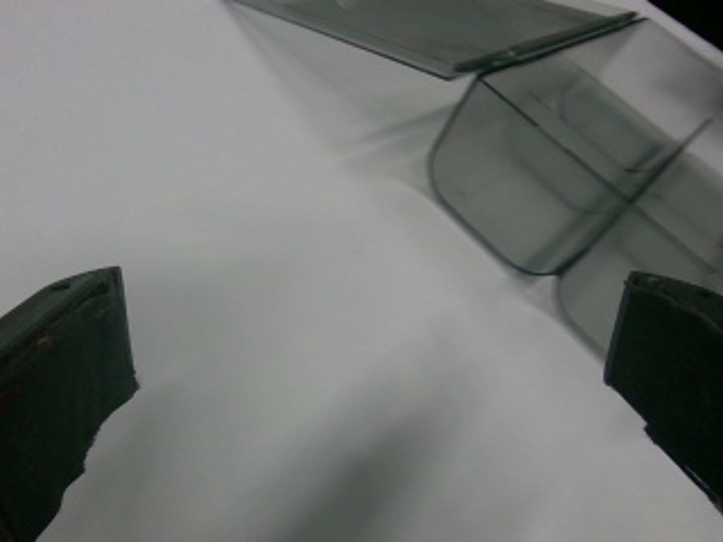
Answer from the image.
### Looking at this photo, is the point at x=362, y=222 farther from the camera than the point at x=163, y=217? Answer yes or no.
yes

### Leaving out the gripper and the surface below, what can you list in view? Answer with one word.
Container

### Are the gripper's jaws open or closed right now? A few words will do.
Open, with nothing between them

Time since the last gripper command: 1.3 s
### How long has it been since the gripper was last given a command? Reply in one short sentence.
It has been 1.3 seconds since the last gripper command.

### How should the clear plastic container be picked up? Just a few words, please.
Gently, by its sturdy sides

